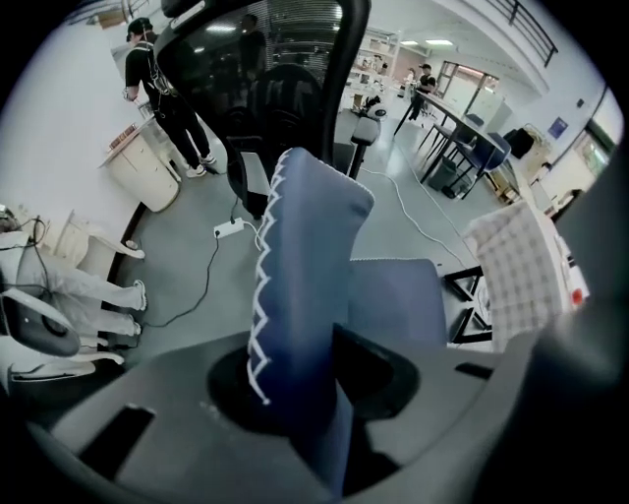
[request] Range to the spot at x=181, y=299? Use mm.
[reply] The z-distance from the camera to the spot at x=181, y=299 is 771 mm.
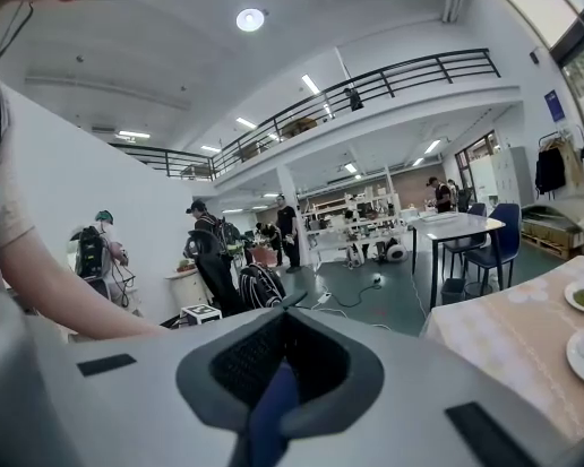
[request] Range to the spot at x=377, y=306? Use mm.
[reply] The z-distance from the camera to the spot at x=377, y=306 is 1631 mm.
